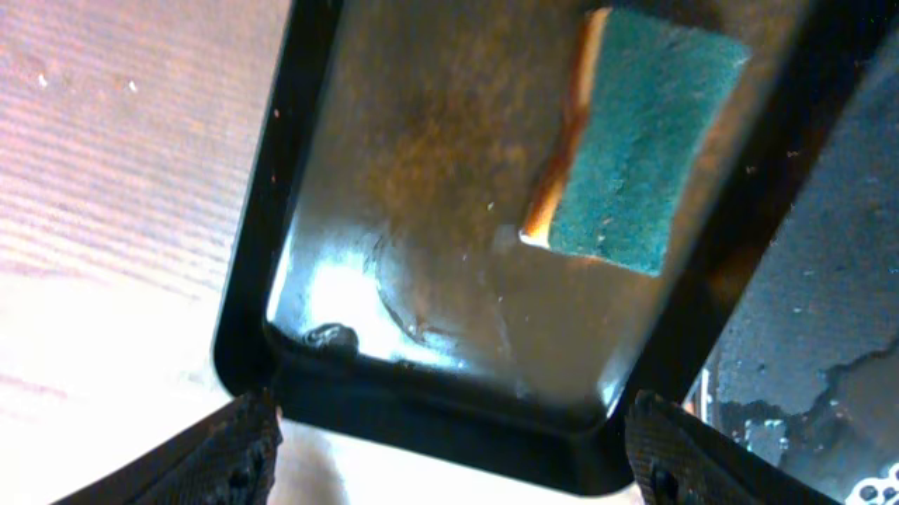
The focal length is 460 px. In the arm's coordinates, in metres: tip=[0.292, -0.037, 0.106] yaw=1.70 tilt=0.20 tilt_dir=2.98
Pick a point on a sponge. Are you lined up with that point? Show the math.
Sponge: at (656, 69)
Going straight down, the gripper lands at: (436, 260)
Error right in the image: about 0.078 m
Error up in the image: about 0.079 m
Image right, in the arm's axes = (cos(yaw), sin(yaw)) = (cos(1.70), sin(1.70)) = (-0.129, 0.992)
Image up, in the arm's axes = (-sin(yaw), cos(yaw)) = (-0.992, -0.129)
Move = error right * image right + error up * image up = 0.078 * (-0.129, 0.992) + 0.079 * (-0.992, -0.129) = (-0.088, 0.067) m
Target = tip + move = (0.292, -0.037) + (-0.088, 0.067) = (0.204, 0.030) m
Distance to move = sqrt((-0.088)^2 + 0.067^2) = 0.111 m
Lined up (within 0.02 m)? 0.111 >= 0.02, so no
